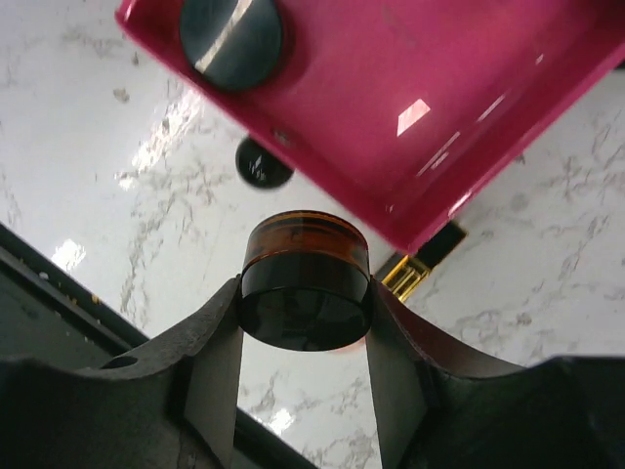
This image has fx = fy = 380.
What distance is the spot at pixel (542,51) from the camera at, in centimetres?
17 centimetres.
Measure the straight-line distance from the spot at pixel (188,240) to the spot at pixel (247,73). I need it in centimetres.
16 centimetres.
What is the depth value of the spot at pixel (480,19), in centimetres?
17 centimetres.
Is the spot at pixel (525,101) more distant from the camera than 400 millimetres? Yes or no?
No.
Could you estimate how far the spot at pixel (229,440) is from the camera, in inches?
4 inches.
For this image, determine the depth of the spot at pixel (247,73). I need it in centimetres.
16 centimetres.
